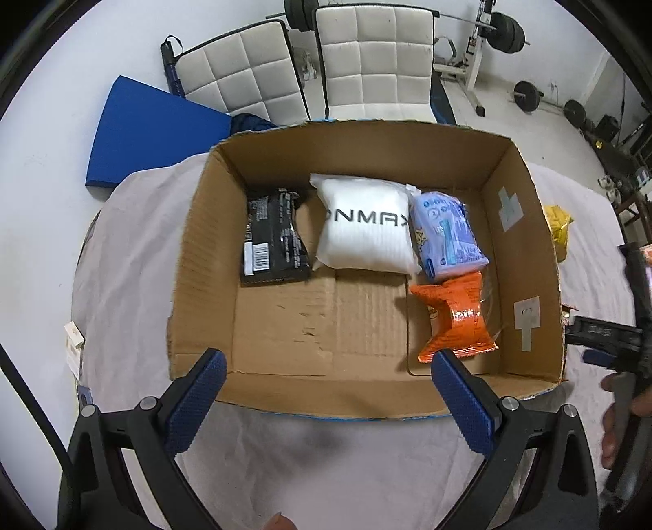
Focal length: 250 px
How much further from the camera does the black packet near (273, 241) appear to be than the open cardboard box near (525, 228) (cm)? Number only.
8.7
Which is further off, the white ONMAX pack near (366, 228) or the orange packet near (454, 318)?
white ONMAX pack
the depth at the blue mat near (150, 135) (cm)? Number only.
42.3
